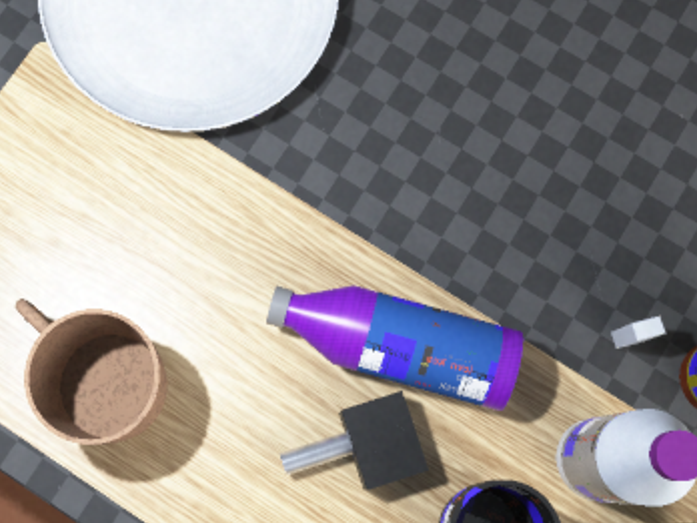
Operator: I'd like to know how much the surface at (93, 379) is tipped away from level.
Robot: 0 deg.
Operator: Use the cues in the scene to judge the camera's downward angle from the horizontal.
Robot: 78 deg.
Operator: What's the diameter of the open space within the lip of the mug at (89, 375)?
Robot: 9 centimeters.
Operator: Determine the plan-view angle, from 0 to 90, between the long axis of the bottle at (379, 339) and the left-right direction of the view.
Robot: 15 deg.
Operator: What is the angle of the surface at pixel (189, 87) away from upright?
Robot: 90 deg.
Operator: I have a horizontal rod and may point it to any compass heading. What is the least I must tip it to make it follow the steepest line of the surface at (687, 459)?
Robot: 0 deg.
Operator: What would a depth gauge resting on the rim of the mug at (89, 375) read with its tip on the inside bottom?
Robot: 9 centimeters.
